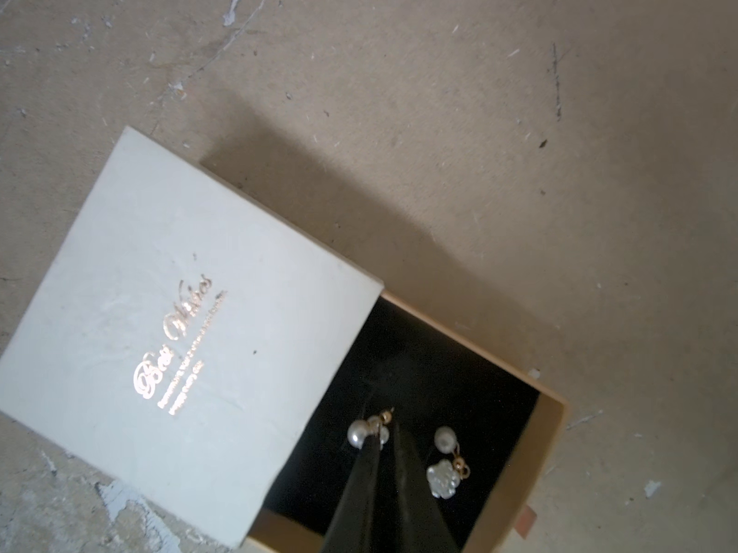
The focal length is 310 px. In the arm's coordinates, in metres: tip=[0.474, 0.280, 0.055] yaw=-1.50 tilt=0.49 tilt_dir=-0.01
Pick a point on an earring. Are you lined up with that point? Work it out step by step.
Earring: pixel (448, 473)
Where the gripper would land: (388, 452)
Error right in the picture ≈ 0.022 m
Error up in the picture ≈ -0.015 m
Picture right, in the arm's axes = (cos(yaw), sin(yaw)) = (cos(-1.50), sin(-1.50)) = (0.071, -0.997)
Picture up, in the arm's axes = (-sin(yaw), cos(yaw)) = (0.997, 0.071)
Move = error right × picture right + error up × picture up = 0.022 × (0.071, -0.997) + (-0.015) × (0.997, 0.071) = (-0.013, -0.023) m
Target = tip + move = (0.474, 0.280) + (-0.013, -0.023) = (0.461, 0.257) m
Length of the move = √((-0.013)² + (-0.023)²) = 0.026 m
Lined up (within 0.02 m)? 0.026 ≥ 0.02, so no
